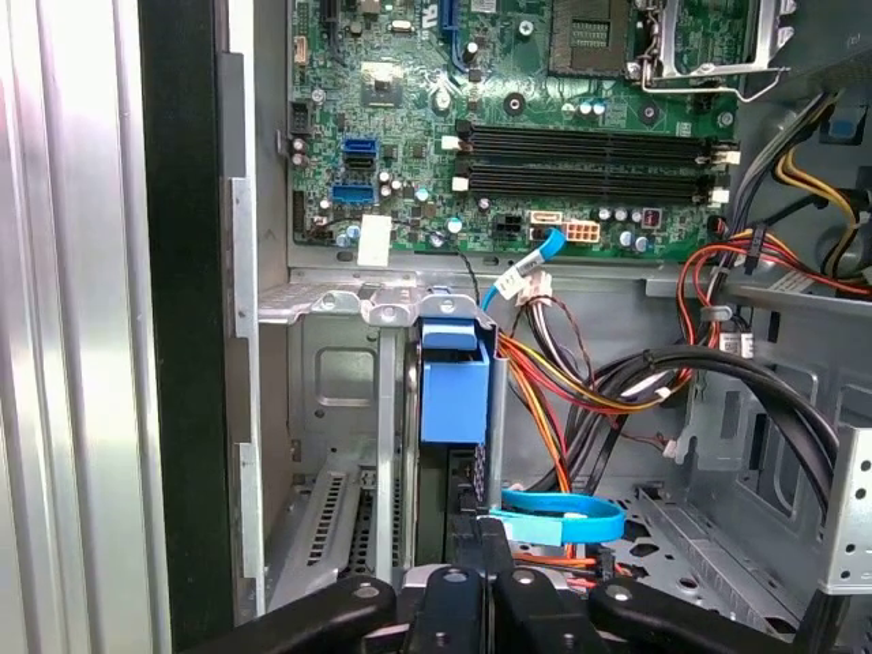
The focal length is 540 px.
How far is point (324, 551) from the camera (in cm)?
24.0
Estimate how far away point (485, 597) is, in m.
0.115
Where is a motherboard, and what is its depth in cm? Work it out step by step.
Position in the image: (488, 123)
Opposite edges: (289, 126), (732, 131)
Span in the image = sqrt((732 - 289)^2 + (131 - 126)^2) = 443 px
True span: about 24.5 cm
Distance from the camera = focal length * true span / span in the image = 540 * 24.5 / 443 = 29.9 cm
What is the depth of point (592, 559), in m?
0.189
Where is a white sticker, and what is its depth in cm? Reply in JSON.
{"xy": [374, 251], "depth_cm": 24.2}
